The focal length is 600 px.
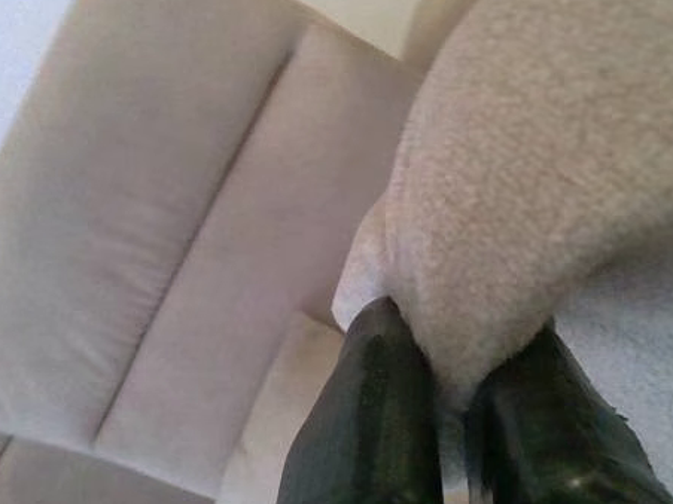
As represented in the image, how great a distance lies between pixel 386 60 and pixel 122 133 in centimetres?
31.0

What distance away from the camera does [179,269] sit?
0.720 m

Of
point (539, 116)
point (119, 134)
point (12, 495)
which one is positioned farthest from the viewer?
point (12, 495)

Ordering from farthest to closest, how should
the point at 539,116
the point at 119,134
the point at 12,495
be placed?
the point at 12,495 > the point at 119,134 > the point at 539,116

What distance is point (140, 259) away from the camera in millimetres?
702

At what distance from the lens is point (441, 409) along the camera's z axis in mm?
70

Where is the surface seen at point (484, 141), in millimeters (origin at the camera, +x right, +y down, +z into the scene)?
(16, -12, 65)

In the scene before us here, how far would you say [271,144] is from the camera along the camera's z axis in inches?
27.79

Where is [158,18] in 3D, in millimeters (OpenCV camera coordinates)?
(-186, -244, 644)

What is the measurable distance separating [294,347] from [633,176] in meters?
0.659

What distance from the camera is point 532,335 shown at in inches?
2.53

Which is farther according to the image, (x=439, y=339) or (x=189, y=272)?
(x=189, y=272)

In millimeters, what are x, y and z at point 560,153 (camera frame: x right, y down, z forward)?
(23, -10, 60)

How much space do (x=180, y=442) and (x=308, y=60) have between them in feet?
1.575

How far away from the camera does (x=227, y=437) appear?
75.1cm

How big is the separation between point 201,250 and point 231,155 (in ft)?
0.380

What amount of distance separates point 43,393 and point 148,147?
30.3 centimetres

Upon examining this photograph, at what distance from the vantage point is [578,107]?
60mm

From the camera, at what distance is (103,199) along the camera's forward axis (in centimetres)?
67.5

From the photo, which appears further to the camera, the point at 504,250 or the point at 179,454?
the point at 179,454

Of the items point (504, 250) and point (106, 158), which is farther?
point (106, 158)

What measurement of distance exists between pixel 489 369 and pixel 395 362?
1.0 cm

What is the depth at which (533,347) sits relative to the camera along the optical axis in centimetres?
6.5
